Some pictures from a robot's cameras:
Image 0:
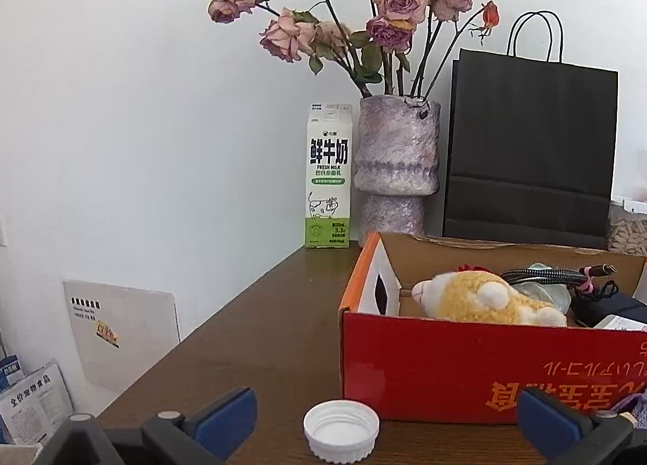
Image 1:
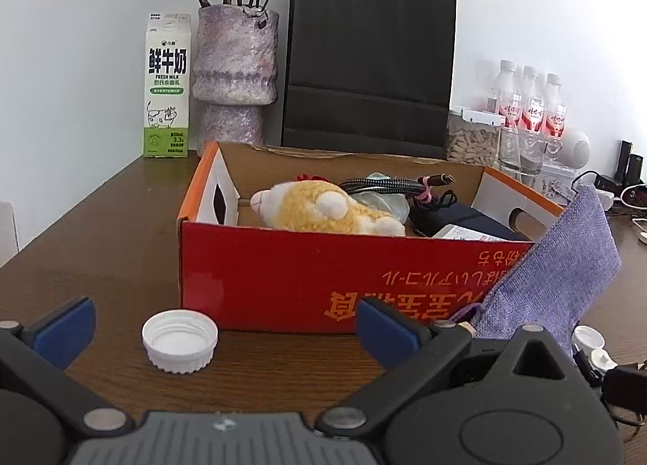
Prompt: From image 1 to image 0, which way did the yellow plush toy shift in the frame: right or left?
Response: right

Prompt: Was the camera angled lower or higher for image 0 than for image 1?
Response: higher

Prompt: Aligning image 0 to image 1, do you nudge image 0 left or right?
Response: left

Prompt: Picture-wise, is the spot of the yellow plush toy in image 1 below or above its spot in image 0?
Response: above

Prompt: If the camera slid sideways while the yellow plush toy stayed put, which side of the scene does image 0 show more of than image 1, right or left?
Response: left

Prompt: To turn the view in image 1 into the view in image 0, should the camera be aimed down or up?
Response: up

